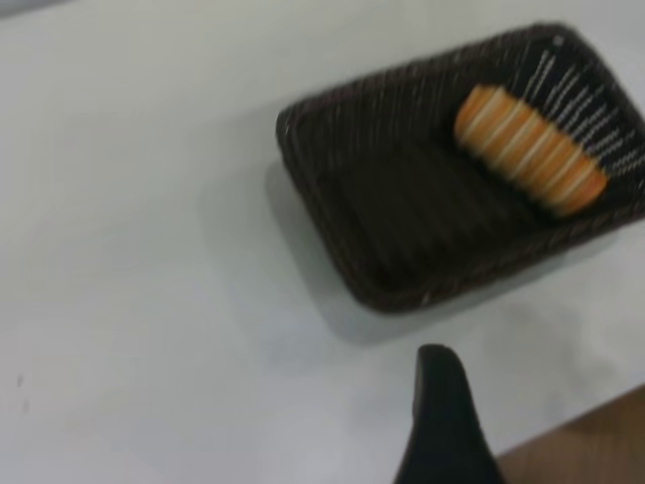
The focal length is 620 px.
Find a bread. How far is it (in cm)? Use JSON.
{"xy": [522, 146], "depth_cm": 56.3}
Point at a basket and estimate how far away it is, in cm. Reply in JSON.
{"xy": [419, 227], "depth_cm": 56.4}
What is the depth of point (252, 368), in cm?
51.4
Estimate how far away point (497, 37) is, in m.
0.539
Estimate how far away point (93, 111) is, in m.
0.594
